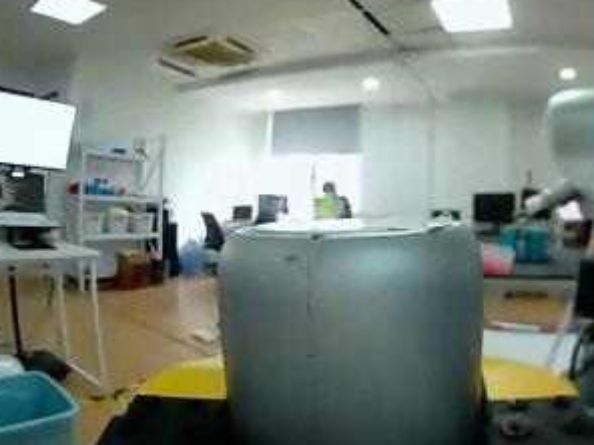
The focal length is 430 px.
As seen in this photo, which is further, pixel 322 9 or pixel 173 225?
pixel 173 225

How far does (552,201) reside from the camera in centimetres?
157.7

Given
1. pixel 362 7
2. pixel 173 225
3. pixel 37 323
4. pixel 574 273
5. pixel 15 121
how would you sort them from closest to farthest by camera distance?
1. pixel 574 273
2. pixel 15 121
3. pixel 37 323
4. pixel 362 7
5. pixel 173 225

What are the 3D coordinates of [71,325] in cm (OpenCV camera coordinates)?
(-172.7, 80.7, 284.4)

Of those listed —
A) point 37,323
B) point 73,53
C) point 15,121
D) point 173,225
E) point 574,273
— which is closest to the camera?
point 574,273

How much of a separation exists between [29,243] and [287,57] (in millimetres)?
3530

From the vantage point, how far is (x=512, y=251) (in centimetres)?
181.8

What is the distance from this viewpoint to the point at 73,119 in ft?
6.720

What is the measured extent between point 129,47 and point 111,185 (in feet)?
5.195

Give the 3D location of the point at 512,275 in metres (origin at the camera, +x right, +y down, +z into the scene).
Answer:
(0.847, 0.230, 1.532)

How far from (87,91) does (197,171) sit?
183.0 cm

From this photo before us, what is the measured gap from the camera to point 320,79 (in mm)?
4693

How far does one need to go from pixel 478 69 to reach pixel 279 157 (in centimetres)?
280.5

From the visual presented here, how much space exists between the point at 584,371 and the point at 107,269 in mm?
4841

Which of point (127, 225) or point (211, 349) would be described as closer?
point (211, 349)

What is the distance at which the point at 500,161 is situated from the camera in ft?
14.266

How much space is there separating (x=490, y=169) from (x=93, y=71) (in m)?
4.767

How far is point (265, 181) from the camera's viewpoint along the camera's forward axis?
5735 millimetres

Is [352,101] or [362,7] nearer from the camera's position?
[362,7]

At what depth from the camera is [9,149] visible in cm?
178.3

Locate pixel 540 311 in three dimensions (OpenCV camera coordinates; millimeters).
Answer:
(1958, 787, 3031)

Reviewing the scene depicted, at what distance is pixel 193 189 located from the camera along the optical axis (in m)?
5.510

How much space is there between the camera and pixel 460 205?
4577 mm
